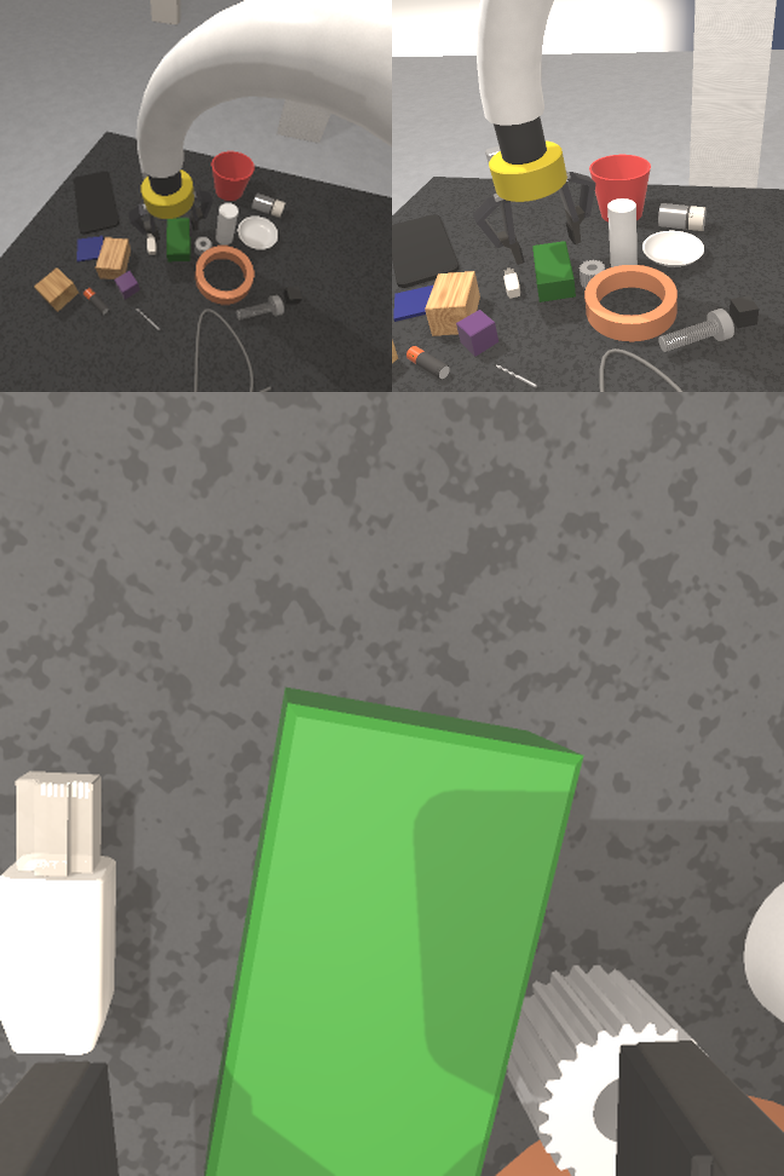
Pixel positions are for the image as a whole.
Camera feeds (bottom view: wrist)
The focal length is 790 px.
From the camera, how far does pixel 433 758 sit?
11.0 centimetres

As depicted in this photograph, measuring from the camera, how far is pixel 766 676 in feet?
0.479

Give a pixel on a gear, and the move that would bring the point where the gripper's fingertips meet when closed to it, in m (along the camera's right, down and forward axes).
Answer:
[582, 1061], offset (0.034, 0.003, 0.034)

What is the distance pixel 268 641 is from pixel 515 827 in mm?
52

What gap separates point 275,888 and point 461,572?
0.204ft

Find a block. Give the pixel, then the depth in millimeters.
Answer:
[386, 941], 115 millimeters

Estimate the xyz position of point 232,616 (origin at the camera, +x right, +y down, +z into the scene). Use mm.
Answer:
(-26, -28, 130)

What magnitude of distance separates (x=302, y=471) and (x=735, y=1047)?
136 millimetres

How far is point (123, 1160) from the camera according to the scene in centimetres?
14.7

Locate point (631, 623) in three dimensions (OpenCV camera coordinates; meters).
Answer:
(0.041, -0.028, 0.140)

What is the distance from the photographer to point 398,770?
0.361ft

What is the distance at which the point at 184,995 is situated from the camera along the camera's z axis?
0.142 metres

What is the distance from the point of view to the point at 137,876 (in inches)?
5.38

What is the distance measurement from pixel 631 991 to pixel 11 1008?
0.106 metres

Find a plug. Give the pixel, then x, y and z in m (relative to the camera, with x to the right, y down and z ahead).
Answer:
[57, 918], at (-0.052, 0.021, 0.121)

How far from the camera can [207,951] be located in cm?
14.1

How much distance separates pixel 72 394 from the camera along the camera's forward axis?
0.393ft
